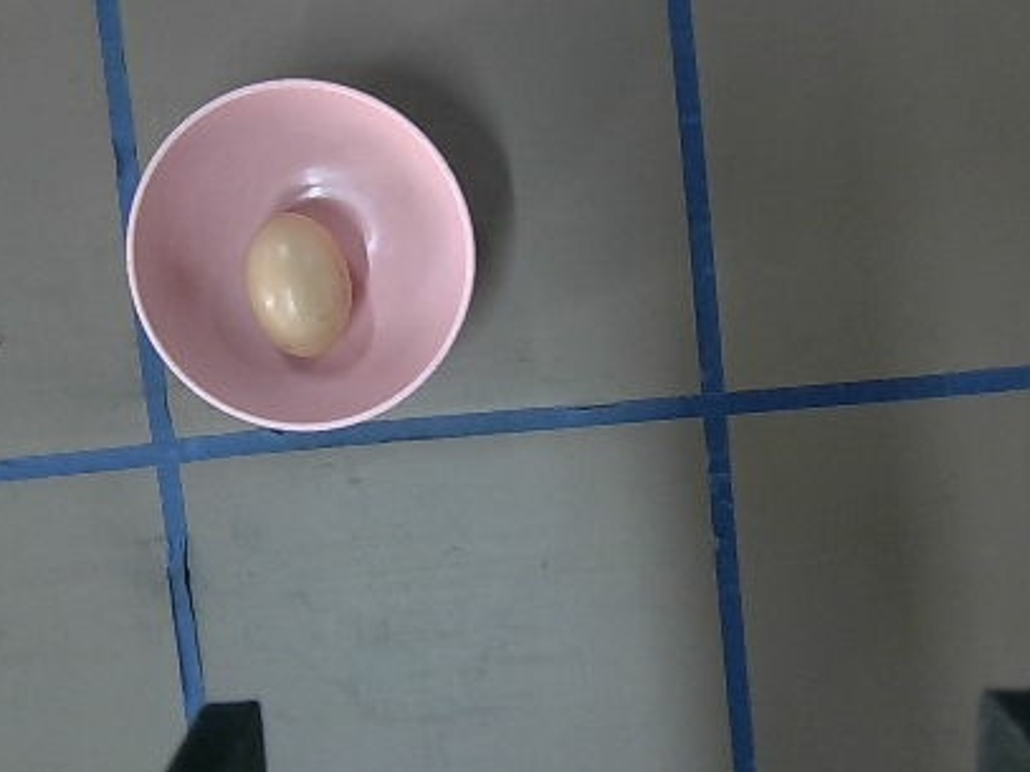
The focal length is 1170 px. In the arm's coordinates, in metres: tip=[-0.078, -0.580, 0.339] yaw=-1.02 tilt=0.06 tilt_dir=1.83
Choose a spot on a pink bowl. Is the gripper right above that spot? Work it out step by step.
Pink bowl: at (413, 178)
Going straight down, the gripper lands at: (596, 367)
Gap right in the image ≈ -0.073 m
Gap up in the image ≈ 0.081 m
Image right, in the arm's axes = (cos(yaw), sin(yaw)) = (cos(-1.02), sin(-1.02)) = (0.523, -0.852)
Image up, in the arm's axes = (-sin(yaw), cos(yaw)) = (0.852, 0.523)
Move = gap right × image right + gap up × image up = -0.073 × (0.523, -0.852) + 0.081 × (0.852, 0.523) = (0.031, 0.105) m
New position = tip + move = (-0.078, -0.580) + (0.031, 0.105) = (-0.047, -0.475) m
Length of the move = √(0.031² + 0.105²) = 0.109 m
Lined up (within 0.02 m)? 0.109 ≥ 0.02, so no
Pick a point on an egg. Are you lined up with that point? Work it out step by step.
Egg: at (299, 284)
Going straight down, the gripper lands at: (596, 367)
Gap right in the image ≈ -0.119 m
Gap up in the image ≈ 0.039 m
Image right, in the arm's axes = (cos(yaw), sin(yaw)) = (cos(-1.02), sin(-1.02)) = (0.523, -0.852)
Image up, in the arm's axes = (-sin(yaw), cos(yaw)) = (0.852, 0.523)
Move = gap right × image right + gap up × image up = -0.119 × (0.523, -0.852) + 0.039 × (0.852, 0.523) = (-0.029, 0.122) m
New position = tip + move = (-0.078, -0.580) + (-0.029, 0.122) = (-0.107, -0.458) m
Length of the move = √((-0.029)² + 0.122²) = 0.125 m
Lined up (within 0.02 m)? 0.125 ≥ 0.02, so no
